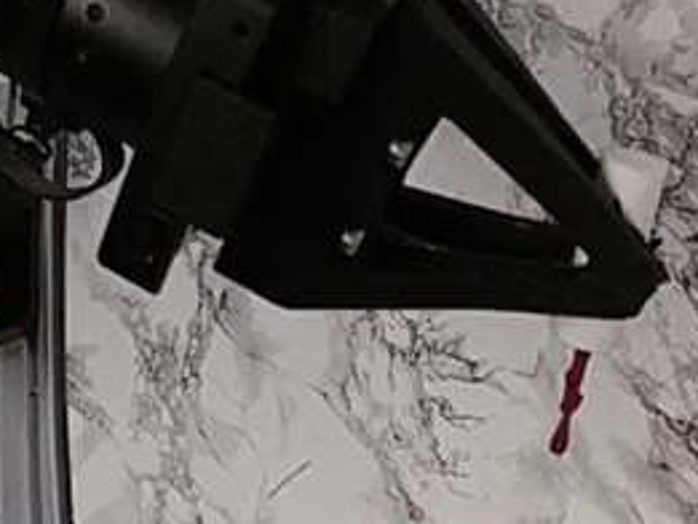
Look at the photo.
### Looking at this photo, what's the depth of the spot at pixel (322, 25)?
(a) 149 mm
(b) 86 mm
a

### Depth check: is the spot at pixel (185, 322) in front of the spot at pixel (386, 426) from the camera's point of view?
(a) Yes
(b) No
b

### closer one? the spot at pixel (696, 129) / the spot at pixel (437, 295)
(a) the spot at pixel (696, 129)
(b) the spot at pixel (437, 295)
b

